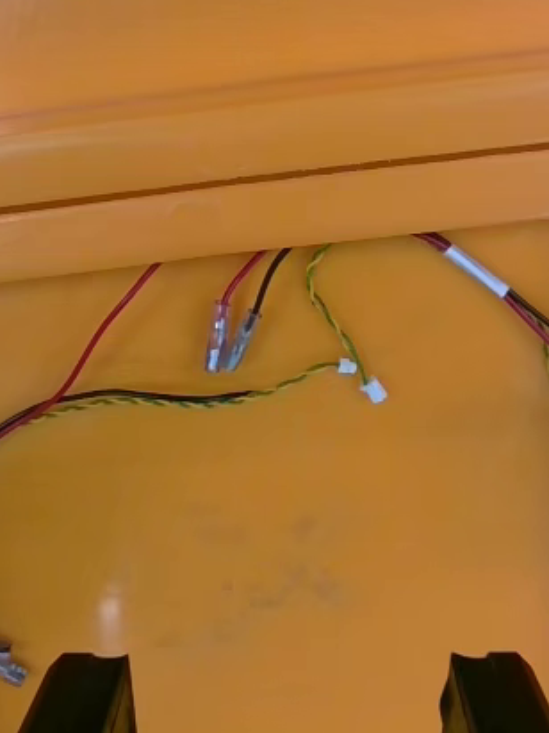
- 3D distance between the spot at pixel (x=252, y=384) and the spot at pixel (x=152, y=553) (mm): 77
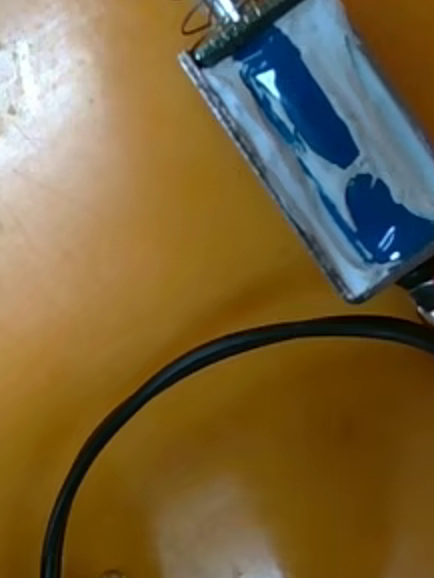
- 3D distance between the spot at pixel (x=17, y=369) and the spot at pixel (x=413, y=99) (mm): 57
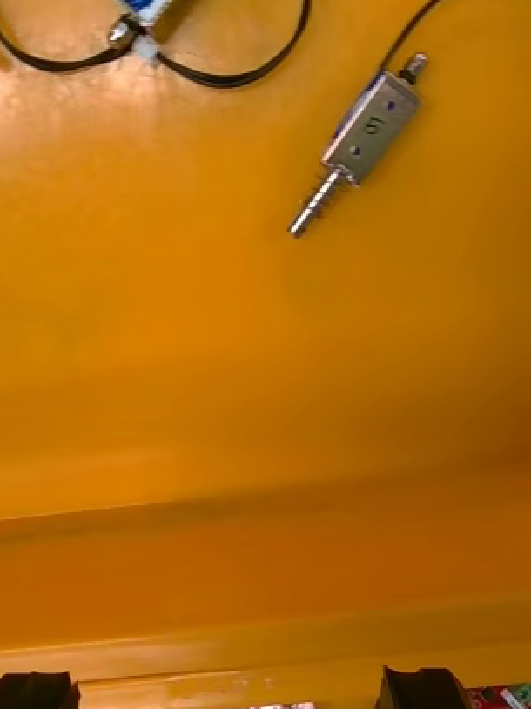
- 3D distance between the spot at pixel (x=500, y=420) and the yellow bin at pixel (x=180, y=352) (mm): 114
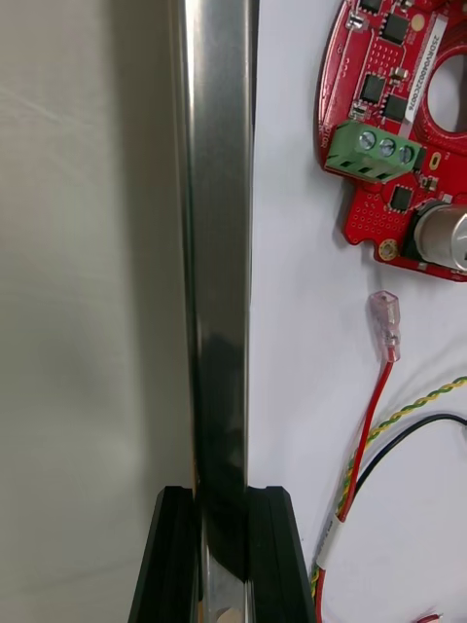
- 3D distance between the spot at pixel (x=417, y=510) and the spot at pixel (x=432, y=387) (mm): 72
